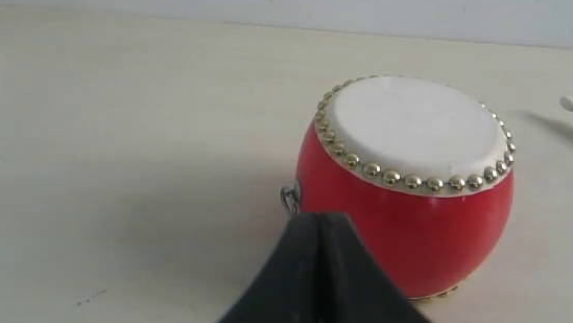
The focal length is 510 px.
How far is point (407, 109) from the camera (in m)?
0.32
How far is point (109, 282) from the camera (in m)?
0.32
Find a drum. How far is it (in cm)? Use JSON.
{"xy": [402, 153], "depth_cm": 28.4}
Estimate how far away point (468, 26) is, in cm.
68.6
